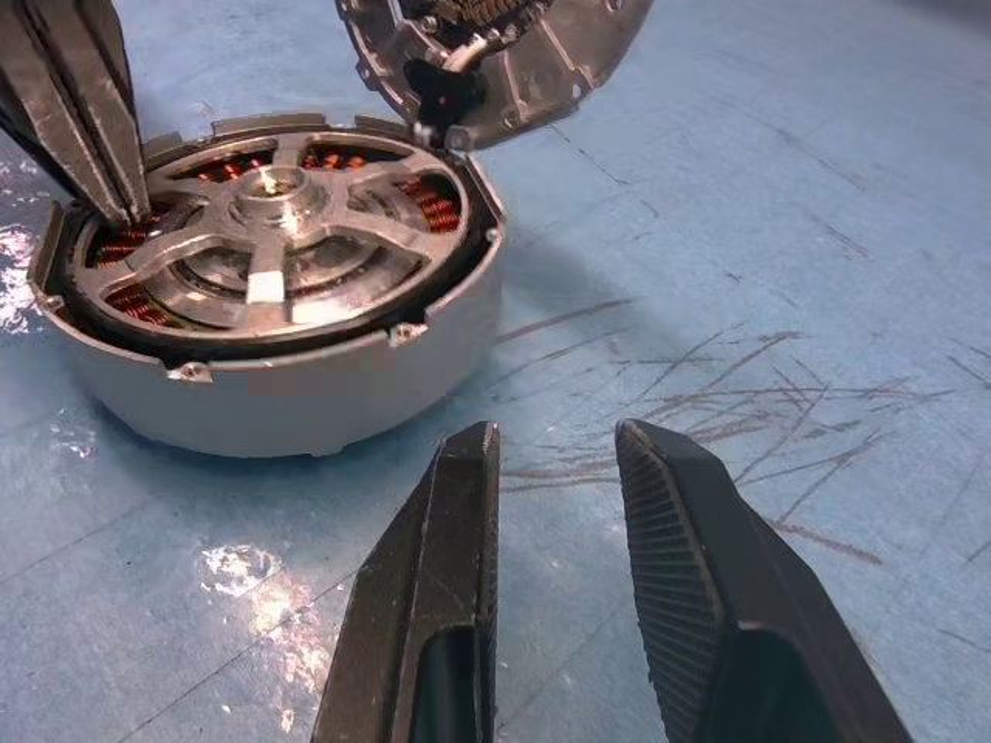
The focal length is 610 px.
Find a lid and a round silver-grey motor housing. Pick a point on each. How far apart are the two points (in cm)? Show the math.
Lid: at (476, 70), depth ≈ 13.0 cm
Round silver-grey motor housing: at (304, 290), depth ≈ 11.5 cm
Difference in the image plane ≈ 5.9 cm
Depth difference = 13.0 - 11.5 = 1.5 cm
Straight-line distance = √(difference in the image plane² + depth difference²) = √(5.9² + 1.5²) = 6.1 cm
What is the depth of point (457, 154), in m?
0.145
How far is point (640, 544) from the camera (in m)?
0.088
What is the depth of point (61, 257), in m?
0.118
